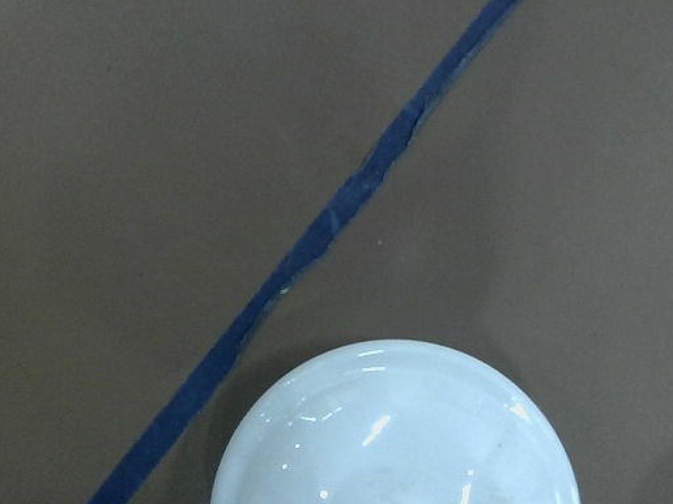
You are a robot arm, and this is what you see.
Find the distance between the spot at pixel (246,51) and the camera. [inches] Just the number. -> 7.7
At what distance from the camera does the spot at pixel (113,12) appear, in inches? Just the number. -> 7.7
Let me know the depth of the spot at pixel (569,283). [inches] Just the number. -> 7.5
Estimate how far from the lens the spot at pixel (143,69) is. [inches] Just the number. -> 7.7
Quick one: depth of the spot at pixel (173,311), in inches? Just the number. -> 7.6
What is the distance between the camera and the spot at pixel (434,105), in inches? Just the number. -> 7.6
